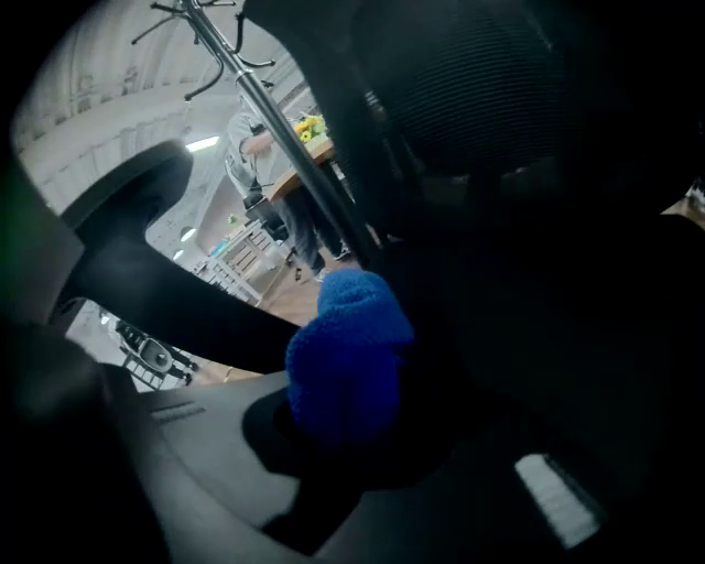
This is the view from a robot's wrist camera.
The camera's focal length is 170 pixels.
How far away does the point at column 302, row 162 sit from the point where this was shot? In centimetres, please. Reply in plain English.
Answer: The depth is 29.9 cm.
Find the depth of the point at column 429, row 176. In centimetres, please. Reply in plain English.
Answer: Looks like 14.1 cm.
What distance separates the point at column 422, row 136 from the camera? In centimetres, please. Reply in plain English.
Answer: About 11.0 cm from the camera.
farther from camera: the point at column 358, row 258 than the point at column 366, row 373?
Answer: yes
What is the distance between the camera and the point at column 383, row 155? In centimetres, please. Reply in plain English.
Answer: It's roughly 13.6 cm from the lens.
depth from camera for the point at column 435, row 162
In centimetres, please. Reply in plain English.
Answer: The camera is 12.7 cm from the point at column 435, row 162.
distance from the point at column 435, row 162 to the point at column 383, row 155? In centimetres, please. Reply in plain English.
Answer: roughly 4.9 cm
